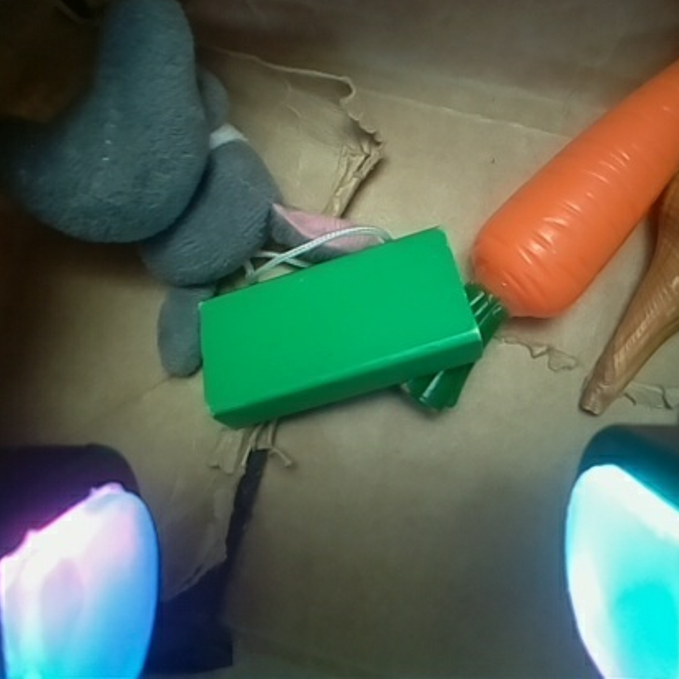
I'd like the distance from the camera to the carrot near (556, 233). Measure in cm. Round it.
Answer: Approximately 12 cm.
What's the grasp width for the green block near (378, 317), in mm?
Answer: Approximately 30 mm.
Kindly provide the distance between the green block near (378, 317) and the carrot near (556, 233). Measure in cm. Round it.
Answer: Approximately 4 cm.
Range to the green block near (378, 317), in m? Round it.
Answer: Approximately 0.12 m.
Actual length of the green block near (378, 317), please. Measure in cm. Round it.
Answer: Approximately 6 cm.
